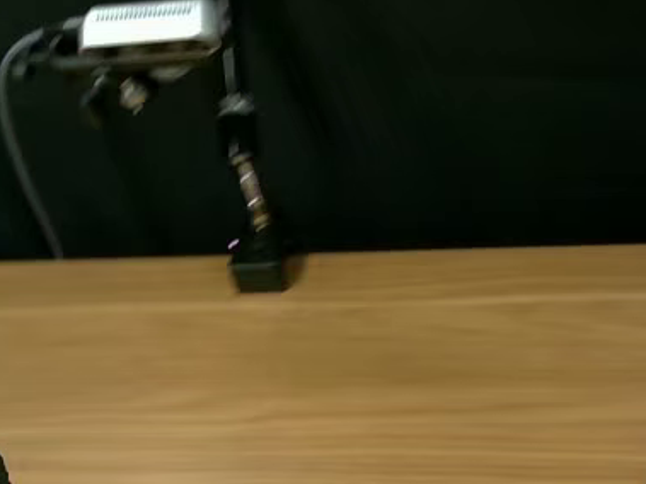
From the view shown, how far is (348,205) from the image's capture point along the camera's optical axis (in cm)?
71.1

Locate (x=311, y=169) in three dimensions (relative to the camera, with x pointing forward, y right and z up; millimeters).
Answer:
(692, -12, 76)

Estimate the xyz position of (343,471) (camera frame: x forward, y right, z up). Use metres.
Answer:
(0.449, 0.014, -0.156)

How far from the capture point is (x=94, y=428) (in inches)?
20.06

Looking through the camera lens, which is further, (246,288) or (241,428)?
(246,288)

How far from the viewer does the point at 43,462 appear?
0.494 meters

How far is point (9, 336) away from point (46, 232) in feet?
0.773

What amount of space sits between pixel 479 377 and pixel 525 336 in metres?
0.052

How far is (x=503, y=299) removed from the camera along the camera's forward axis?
1.754 ft

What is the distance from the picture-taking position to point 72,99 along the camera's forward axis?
668 mm

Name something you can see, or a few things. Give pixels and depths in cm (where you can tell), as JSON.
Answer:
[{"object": "black curtain", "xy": [558, 36], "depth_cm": 54.8}, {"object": "thin stand", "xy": [239, 147], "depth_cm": 54.6}, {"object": "grey cable", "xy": [16, 154]}]

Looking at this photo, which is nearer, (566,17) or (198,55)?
(198,55)

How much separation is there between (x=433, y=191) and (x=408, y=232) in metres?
0.062

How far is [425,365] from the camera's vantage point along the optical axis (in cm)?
50.1

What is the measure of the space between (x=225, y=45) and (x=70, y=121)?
23.4cm

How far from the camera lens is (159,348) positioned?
1.830 ft

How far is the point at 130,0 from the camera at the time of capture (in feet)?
1.937

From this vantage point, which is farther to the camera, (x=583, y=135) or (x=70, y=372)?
(x=583, y=135)
